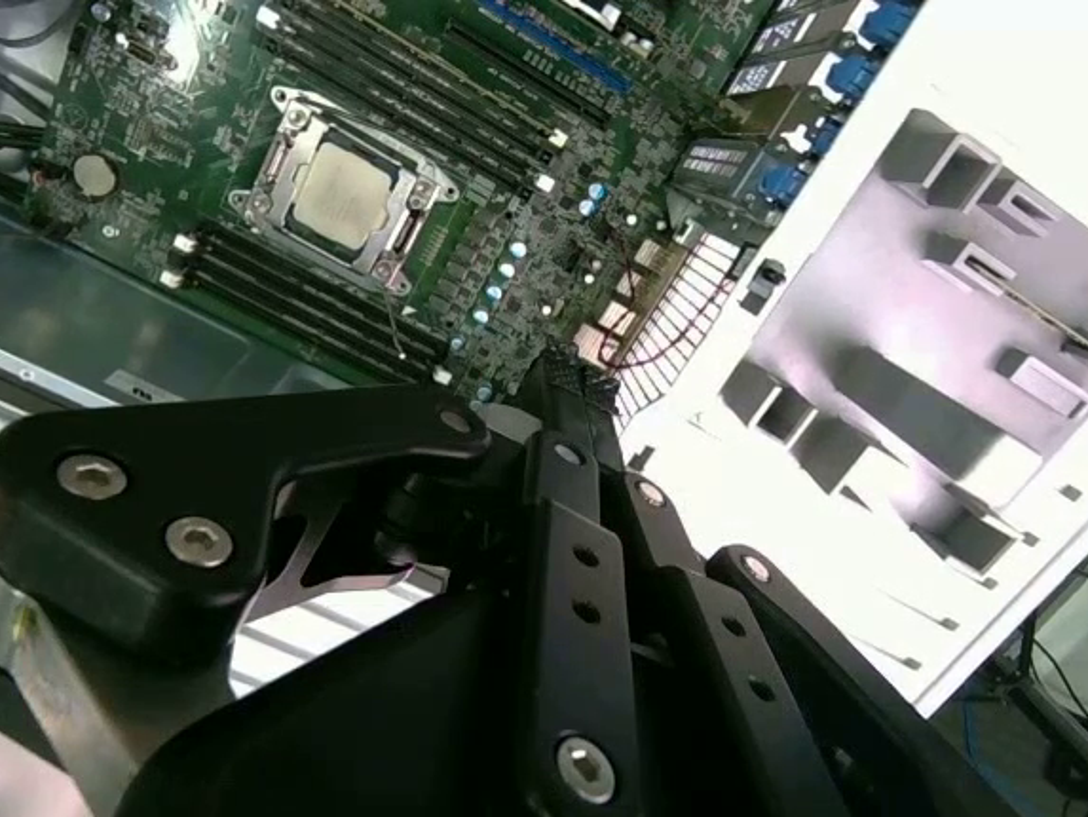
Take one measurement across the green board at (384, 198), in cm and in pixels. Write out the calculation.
Real size ~ 32.7 cm
Opposite edges: (29, 198), (665, 198)
Apparent size = 665 - 29 = 636 px
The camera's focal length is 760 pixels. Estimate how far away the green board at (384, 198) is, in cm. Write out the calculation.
Depth = focal length * real size / apparent size = 760 * 32.7 / 636 = 39.1 cm
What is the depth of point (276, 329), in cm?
41.3
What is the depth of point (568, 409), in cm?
14.1
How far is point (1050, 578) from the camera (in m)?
0.52
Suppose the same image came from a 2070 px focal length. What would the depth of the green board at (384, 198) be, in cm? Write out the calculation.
Depth = focal length * real size / apparent size = 2070 * 32.7 / 636 = 106.4 cm
